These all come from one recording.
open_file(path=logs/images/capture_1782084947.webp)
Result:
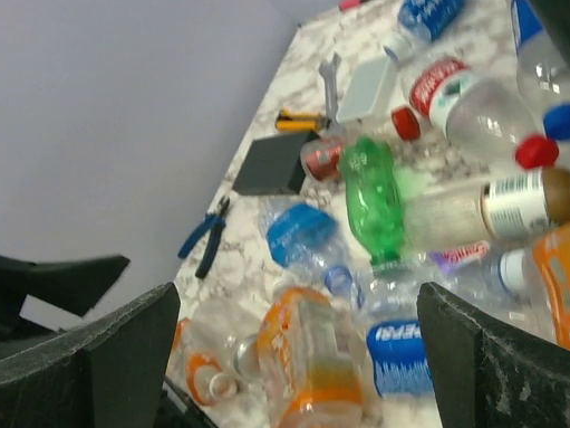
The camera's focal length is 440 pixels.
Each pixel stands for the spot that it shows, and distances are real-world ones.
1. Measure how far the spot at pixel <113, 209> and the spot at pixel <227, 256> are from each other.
24.0 centimeters
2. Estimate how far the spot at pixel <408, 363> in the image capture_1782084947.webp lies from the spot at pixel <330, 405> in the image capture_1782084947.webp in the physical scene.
7.5 centimeters
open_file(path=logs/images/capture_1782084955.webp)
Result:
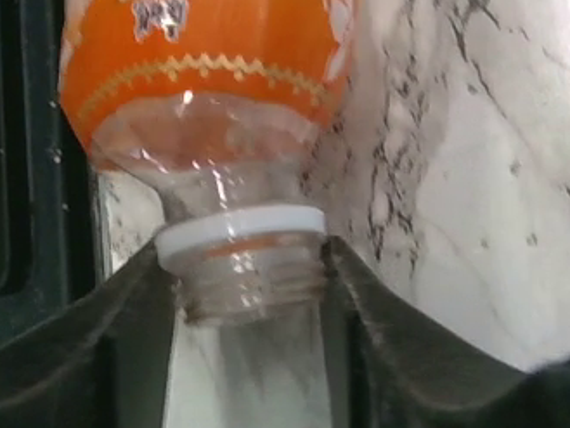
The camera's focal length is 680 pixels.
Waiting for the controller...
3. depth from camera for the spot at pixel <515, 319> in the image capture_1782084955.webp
13.9 centimeters
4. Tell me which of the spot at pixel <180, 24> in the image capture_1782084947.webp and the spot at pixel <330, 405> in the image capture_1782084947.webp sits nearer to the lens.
the spot at pixel <330, 405> in the image capture_1782084947.webp
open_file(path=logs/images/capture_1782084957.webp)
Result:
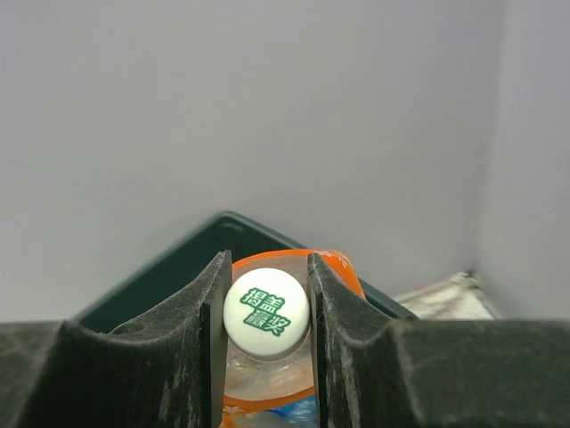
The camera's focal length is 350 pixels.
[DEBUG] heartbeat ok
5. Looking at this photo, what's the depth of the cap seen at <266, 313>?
11.6 centimeters
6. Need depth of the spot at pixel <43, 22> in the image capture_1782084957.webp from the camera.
34.8 centimeters
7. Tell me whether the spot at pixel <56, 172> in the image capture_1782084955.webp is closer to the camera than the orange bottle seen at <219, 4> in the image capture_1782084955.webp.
nope
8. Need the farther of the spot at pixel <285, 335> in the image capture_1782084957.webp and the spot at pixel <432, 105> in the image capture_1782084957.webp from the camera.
the spot at pixel <432, 105> in the image capture_1782084957.webp
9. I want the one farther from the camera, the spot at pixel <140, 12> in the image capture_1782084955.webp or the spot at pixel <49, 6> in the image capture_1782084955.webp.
the spot at pixel <49, 6> in the image capture_1782084955.webp
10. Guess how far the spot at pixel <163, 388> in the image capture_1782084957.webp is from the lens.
6.1 centimeters
